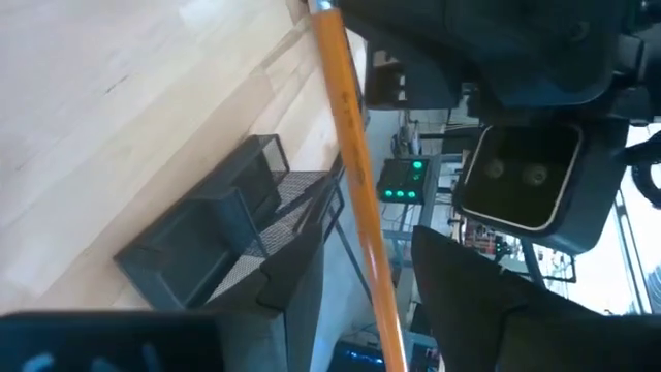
Work out how far the black organizer at column 223, row 243 is from the camera's viewpoint. Use cm. A rough figure will do. Just the number.
37
What depth would a depth sensor at the camera report for the spot at column 329, row 165 in cm? A rough figure will do. Just the number.
62
Is the spot at column 122, row 242 farther from the camera than the spot at column 494, row 96, or is it the other way around?
spot at column 122, row 242
Which has the larger depth value, the spot at column 147, row 165 or the spot at column 437, row 33?
spot at column 147, row 165
Estimate how far from the lens the spot at column 239, row 231 is. Use cm. A rough figure will do. Just the number.
35
How far is the spot at column 494, row 96 to the black organizer at column 223, row 243 in cm? A rough figure will do. Just the number.
31
How far are the spot at column 147, row 165 and the spot at column 239, row 231 from each other in cm? A rough figure will do. Just the number.
11
